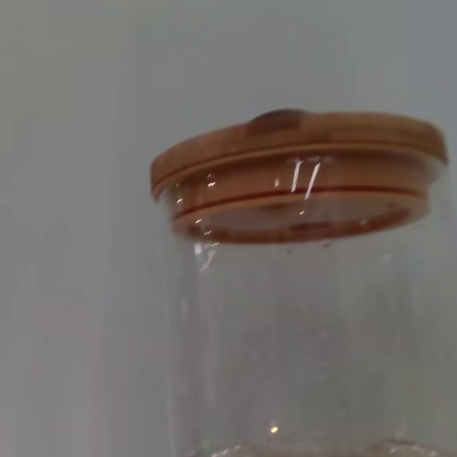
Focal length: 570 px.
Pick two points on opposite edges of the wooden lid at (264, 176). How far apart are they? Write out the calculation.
Physical size ≈ 13.7 cm
Edges: (150, 176), (436, 176)
Apparent size = 436 - 150 = 286 px
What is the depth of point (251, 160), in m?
0.25
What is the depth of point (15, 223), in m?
0.64
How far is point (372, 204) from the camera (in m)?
0.27
